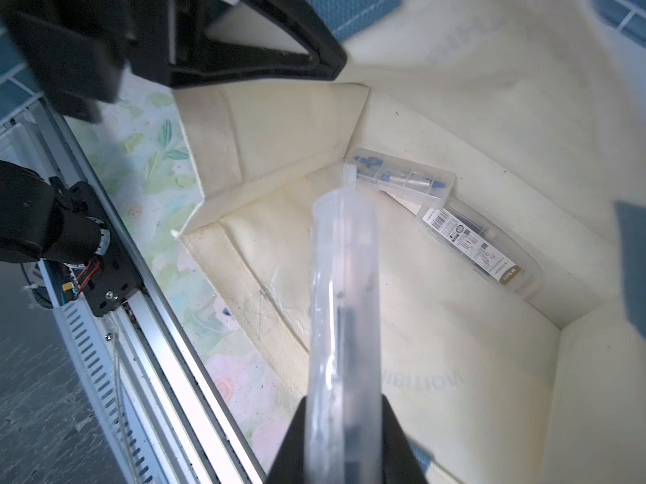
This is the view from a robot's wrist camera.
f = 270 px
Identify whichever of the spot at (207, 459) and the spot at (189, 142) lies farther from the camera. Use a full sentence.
Comparing the spot at (189, 142) and the spot at (207, 459), the more distant object is the spot at (207, 459).
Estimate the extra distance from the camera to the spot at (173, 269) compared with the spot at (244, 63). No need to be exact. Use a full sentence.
The additional distance from the camera to the spot at (173, 269), beyond the spot at (244, 63), is 0.25 m.
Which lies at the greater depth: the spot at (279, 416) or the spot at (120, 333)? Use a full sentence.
Looking at the spot at (279, 416) and the spot at (120, 333), the one further back is the spot at (120, 333).
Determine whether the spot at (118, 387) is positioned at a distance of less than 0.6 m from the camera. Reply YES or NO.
YES.
